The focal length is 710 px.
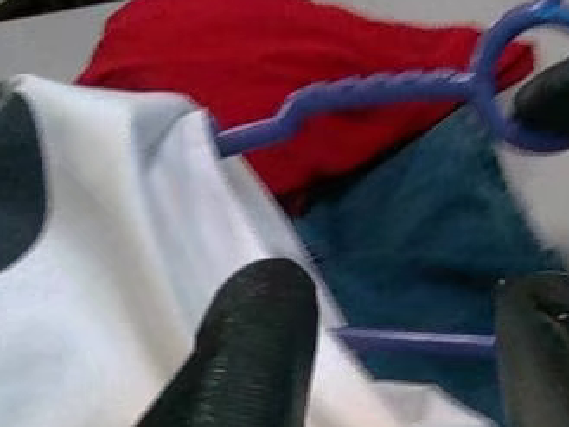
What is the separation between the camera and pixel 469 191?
353 mm

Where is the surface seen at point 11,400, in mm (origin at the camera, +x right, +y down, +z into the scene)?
(-57, 39, 150)

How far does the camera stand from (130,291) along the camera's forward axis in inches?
6.59

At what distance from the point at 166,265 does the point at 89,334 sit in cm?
2.3

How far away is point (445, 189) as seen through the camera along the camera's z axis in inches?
14.07

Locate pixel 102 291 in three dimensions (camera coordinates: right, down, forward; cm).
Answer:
(-4.3, 1.9, 17.0)

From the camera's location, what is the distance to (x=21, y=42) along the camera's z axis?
0.84 meters

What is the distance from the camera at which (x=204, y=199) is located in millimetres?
198

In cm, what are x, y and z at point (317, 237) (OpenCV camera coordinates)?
(1.7, 1.3, 35.8)

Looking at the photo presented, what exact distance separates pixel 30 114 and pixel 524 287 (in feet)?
0.53

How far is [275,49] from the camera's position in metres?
0.38

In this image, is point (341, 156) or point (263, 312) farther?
point (341, 156)

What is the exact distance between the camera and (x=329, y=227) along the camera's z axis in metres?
0.37

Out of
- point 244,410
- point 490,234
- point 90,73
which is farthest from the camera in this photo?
point 90,73

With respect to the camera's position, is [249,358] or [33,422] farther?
[33,422]

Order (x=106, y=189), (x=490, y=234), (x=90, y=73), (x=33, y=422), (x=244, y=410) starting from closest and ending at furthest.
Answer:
(x=244, y=410)
(x=33, y=422)
(x=106, y=189)
(x=490, y=234)
(x=90, y=73)

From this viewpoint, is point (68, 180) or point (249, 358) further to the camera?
point (68, 180)

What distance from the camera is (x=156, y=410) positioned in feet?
0.23

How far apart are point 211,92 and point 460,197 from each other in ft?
0.46

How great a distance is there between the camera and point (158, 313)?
16.1 centimetres

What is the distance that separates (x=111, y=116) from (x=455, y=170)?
0.695ft

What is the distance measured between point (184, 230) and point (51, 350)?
4.4 cm

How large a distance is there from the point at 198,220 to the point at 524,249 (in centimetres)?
18.4
